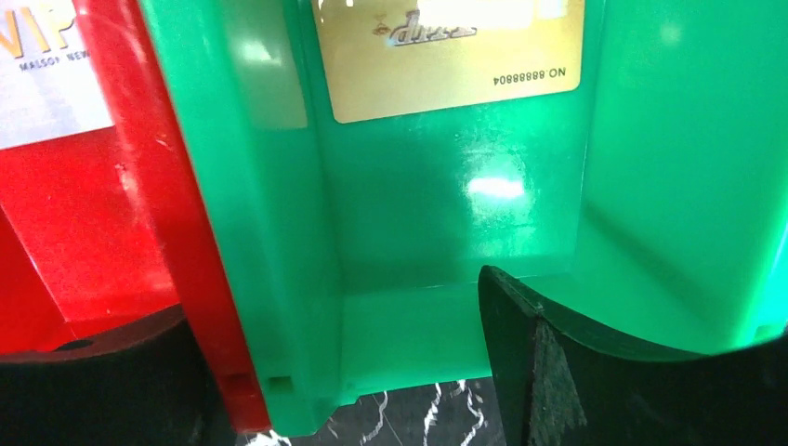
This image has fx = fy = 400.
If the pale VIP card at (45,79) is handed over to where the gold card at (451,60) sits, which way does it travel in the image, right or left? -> right
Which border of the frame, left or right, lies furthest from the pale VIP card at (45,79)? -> right
